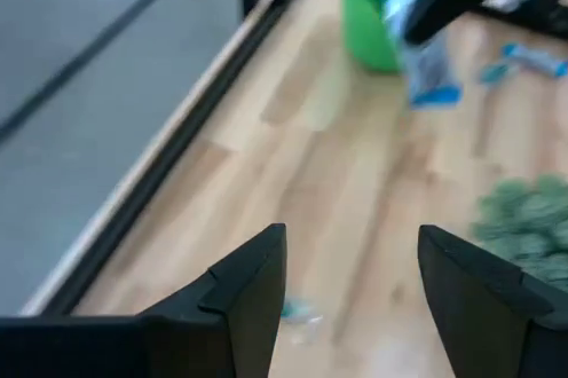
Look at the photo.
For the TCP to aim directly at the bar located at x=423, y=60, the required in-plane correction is five centimetres to the right and five centimetres up.
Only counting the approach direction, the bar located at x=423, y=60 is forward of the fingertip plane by twelve centimetres.
